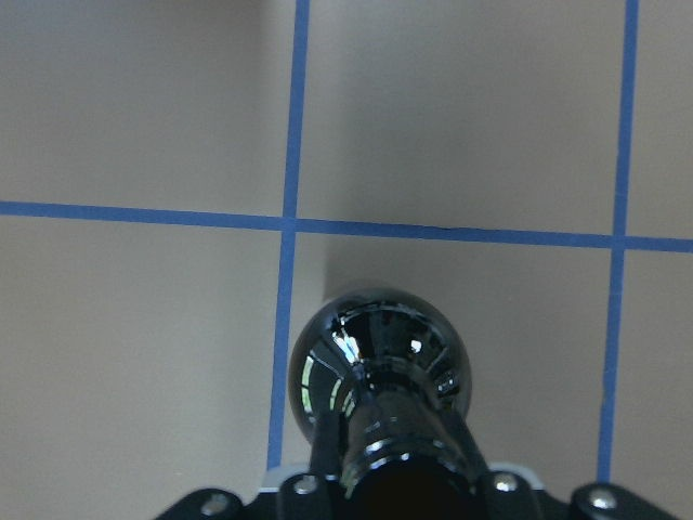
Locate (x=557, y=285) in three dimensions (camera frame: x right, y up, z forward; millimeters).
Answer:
(150, -19, 365)

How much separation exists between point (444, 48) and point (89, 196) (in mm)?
276

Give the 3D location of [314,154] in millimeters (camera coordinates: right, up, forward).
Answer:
(-26, 75, 360)

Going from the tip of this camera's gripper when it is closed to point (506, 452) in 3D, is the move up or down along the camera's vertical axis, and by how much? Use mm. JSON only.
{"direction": "down", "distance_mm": 82}

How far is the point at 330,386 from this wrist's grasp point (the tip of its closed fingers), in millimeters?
29

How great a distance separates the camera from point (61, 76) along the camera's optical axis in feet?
1.163

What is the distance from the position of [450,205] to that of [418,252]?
0.137ft

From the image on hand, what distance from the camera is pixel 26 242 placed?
13.98 inches

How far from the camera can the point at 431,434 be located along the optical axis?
11.6cm

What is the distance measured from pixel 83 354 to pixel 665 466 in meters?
0.431

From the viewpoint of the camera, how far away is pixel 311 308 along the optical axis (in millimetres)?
361

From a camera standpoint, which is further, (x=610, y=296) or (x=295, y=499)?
(x=610, y=296)

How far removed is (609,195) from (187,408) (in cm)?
34.2

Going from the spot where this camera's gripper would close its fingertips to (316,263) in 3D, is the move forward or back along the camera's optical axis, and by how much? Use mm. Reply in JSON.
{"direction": "forward", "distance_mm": 200}

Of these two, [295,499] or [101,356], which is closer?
[295,499]

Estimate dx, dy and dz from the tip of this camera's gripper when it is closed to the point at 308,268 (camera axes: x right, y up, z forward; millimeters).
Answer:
(-43, 52, 200)

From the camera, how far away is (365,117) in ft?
1.182

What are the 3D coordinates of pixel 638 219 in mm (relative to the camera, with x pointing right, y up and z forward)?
(210, 29, 365)

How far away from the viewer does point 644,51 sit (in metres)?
0.365

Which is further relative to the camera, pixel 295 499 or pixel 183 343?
pixel 183 343

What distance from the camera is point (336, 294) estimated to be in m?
0.361

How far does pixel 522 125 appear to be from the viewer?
36.3cm

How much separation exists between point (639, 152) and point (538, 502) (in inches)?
13.01

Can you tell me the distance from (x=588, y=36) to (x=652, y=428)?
291 millimetres

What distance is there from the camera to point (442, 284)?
0.363 meters
